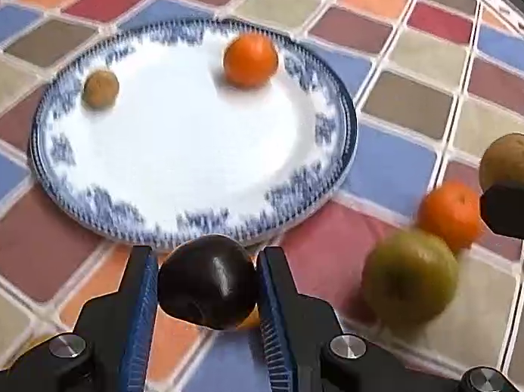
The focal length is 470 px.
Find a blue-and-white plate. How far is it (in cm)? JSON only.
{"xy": [188, 155], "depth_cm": 29.9}
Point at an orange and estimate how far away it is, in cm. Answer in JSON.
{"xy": [448, 214], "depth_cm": 22.9}
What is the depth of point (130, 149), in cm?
30.3
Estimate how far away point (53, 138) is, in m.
0.300
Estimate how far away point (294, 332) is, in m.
0.081
